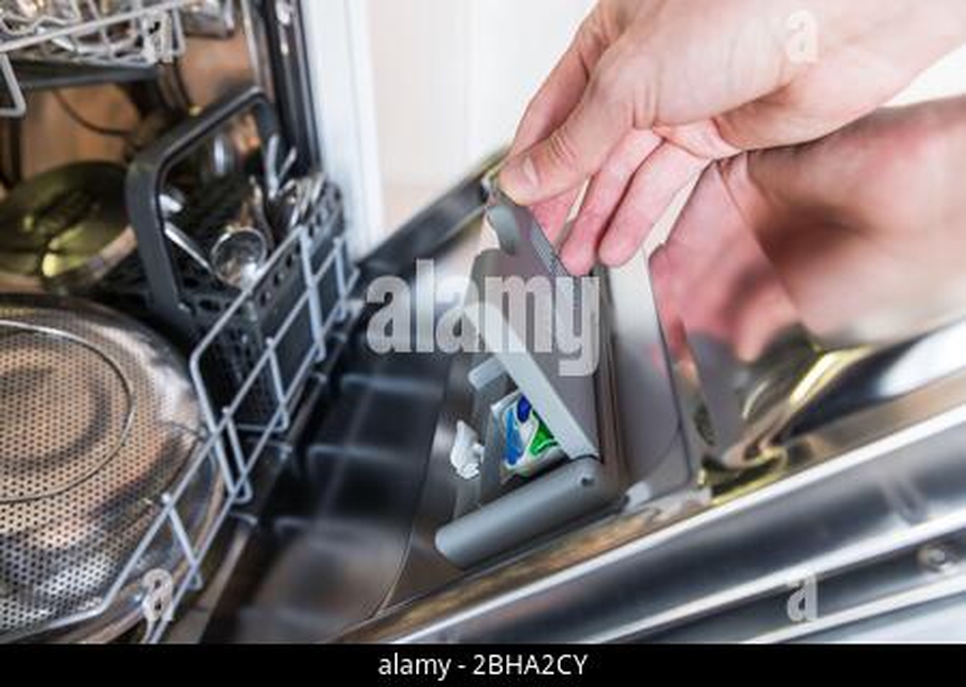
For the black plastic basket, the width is 133 mm.
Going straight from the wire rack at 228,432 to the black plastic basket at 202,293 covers 80 mm.
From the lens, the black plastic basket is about 445 mm away.
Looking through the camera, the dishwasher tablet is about 318 mm away.
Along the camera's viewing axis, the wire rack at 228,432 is 461 mm out.
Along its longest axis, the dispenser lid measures 104 mm.
